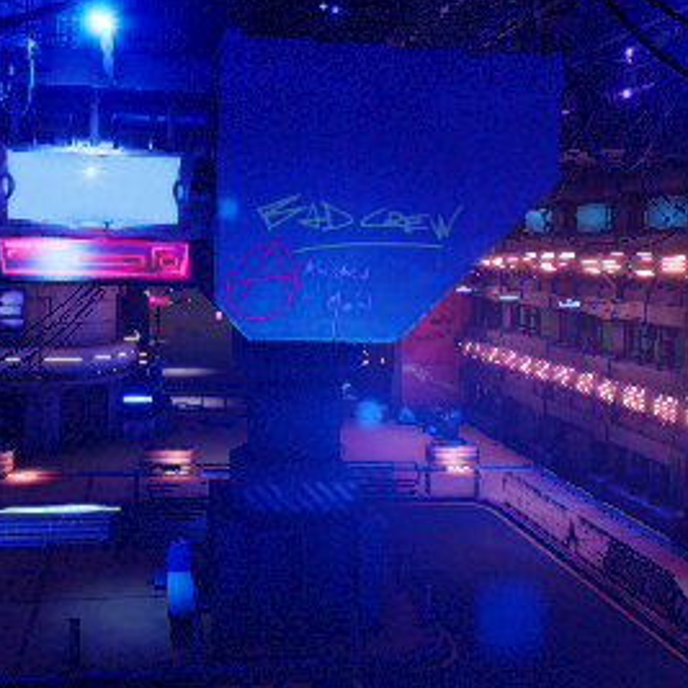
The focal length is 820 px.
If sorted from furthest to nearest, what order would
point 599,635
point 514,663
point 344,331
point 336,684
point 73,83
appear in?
1. point 599,635
2. point 514,663
3. point 336,684
4. point 344,331
5. point 73,83

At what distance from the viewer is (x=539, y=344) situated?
37286 mm

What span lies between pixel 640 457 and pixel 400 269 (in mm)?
17625

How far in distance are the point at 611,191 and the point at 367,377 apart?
20265 mm

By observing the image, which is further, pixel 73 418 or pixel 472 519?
pixel 73 418

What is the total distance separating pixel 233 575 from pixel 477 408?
92.4 ft

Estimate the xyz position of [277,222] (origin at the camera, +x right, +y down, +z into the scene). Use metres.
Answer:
(-1.42, -2.51, 16.59)

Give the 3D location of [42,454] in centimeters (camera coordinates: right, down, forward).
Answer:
(-1331, 476, 3560)

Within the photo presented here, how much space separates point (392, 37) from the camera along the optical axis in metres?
34.9

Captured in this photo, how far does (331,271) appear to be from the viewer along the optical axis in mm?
16957

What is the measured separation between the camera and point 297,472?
20425mm

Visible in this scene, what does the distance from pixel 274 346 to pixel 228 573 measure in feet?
17.8

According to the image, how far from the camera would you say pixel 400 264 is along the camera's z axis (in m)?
17.3

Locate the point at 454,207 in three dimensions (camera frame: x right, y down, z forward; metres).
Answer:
(2.27, -2.93, 17.40)

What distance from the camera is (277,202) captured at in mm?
16529

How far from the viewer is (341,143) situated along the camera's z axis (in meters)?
16.7

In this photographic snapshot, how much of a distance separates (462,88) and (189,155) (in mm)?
5897

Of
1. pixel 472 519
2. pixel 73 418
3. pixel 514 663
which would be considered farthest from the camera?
pixel 73 418

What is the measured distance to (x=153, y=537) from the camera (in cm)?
2526

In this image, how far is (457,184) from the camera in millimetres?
17360

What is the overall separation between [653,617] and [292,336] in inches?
502

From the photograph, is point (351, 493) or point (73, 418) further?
point (73, 418)

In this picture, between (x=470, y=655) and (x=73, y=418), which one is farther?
(x=73, y=418)
